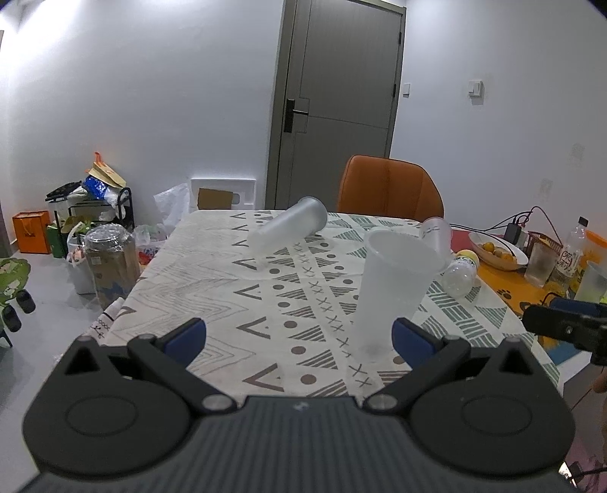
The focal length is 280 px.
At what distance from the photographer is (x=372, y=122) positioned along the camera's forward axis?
1.841 metres

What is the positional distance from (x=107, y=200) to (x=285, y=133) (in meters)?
1.269

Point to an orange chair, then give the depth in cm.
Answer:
(391, 190), 108.0 cm

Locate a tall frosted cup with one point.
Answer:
(288, 228)

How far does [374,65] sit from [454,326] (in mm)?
1932

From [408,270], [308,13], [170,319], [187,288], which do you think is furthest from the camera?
[308,13]

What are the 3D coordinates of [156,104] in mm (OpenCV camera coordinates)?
(-956, -984, 1506)

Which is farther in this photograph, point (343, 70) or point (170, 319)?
point (343, 70)

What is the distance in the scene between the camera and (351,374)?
1.006ft

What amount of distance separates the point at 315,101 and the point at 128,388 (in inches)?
77.33

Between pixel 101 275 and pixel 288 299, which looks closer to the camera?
pixel 288 299

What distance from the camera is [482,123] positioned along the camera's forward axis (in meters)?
1.022

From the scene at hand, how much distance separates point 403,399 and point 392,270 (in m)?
0.204

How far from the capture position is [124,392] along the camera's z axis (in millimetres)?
54

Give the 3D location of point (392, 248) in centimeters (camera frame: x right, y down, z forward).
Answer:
(10.3, -0.4, 30.1)

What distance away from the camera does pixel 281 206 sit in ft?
6.601

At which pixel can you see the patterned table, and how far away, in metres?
(212, 273), 0.460 metres

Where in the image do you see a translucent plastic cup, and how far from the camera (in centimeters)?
(391, 288), 26.5 centimeters

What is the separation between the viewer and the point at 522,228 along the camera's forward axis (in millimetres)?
696

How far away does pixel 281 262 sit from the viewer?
51.8 centimetres

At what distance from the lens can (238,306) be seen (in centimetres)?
39.3
